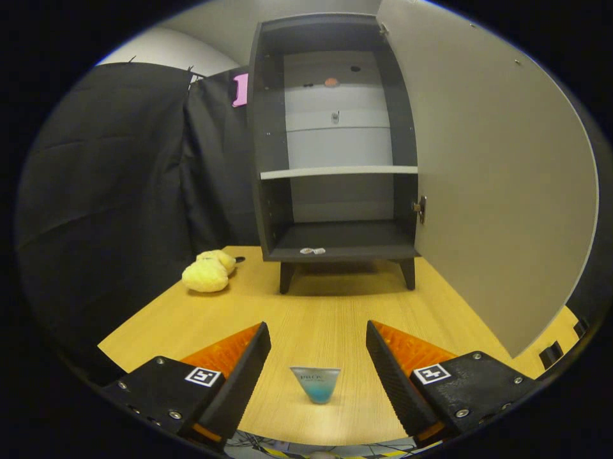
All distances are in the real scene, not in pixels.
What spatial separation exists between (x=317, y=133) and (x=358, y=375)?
2.342 ft

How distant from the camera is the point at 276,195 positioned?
50.4 cm

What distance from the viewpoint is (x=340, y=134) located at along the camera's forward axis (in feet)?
1.98

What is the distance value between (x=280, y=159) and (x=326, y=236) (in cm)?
27.2

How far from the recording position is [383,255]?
1.241 feet

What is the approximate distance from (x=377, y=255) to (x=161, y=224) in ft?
3.24

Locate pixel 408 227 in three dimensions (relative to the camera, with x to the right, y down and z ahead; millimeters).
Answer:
(250, -8, 470)

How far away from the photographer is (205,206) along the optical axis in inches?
41.54

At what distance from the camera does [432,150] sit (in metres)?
0.32

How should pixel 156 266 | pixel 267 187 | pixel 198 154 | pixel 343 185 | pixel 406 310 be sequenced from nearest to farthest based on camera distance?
pixel 406 310, pixel 267 187, pixel 343 185, pixel 156 266, pixel 198 154

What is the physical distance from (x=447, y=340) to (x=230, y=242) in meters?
1.11

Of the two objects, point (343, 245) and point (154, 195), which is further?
point (154, 195)

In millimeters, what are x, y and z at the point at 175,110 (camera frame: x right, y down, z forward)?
(-825, -852, 890)

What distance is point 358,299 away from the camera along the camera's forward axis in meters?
0.41

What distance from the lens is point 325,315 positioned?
0.37 meters

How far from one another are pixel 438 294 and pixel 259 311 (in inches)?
15.59

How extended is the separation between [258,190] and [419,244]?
0.35m

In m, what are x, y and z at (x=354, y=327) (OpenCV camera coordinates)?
(0.083, 0.200, 0.326)

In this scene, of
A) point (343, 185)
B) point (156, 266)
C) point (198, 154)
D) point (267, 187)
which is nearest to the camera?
point (267, 187)

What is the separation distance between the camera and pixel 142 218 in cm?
74.9

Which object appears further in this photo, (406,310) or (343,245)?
(343,245)

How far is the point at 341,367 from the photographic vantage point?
0.782 ft

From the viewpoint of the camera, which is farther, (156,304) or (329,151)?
(329,151)
